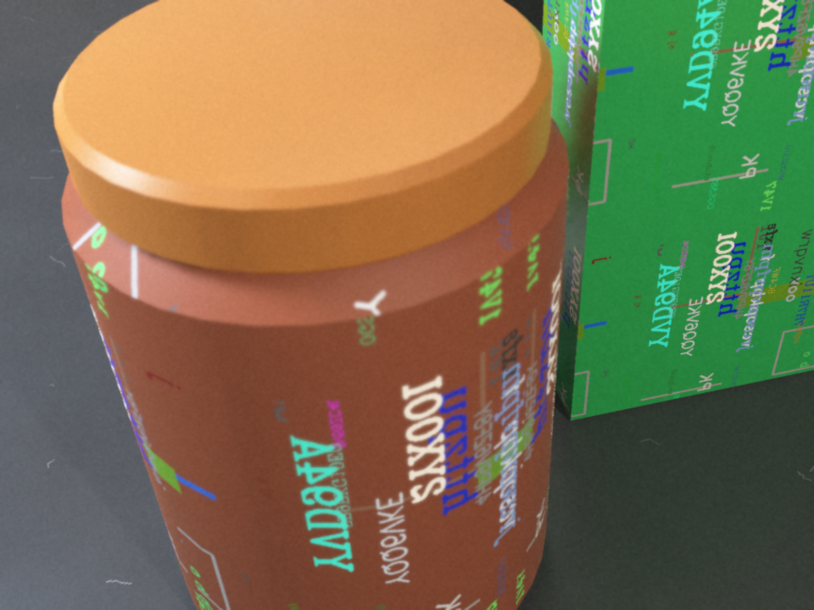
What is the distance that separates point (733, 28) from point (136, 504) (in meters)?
0.184

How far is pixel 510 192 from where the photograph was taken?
0.497 ft

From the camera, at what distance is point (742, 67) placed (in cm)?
21.0

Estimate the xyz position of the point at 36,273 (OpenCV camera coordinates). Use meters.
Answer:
(-0.126, -0.011, 0.336)

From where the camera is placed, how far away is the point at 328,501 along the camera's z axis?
0.556ft

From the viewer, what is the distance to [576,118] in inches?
8.74

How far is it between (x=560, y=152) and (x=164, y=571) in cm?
14.3

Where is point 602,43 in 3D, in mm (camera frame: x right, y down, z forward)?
(39, -53, 199)

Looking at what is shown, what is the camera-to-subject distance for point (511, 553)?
20.5cm

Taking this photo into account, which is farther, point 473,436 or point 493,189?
point 473,436

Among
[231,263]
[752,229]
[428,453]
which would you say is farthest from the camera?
[752,229]

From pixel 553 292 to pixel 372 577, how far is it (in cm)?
6.3

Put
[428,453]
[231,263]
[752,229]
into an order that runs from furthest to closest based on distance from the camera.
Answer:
1. [752,229]
2. [428,453]
3. [231,263]

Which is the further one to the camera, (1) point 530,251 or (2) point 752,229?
(2) point 752,229

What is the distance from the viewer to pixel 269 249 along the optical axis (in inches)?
5.47

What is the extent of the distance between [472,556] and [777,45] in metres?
0.124

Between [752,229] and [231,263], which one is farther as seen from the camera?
[752,229]

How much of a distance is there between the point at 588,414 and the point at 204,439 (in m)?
0.135

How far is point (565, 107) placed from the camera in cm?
22.7

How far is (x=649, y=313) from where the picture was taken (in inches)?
9.90

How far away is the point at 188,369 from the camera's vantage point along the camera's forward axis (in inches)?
6.09

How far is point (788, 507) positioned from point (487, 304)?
134mm

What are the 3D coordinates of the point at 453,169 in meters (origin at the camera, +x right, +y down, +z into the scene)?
(0.007, -0.019, 0.139)
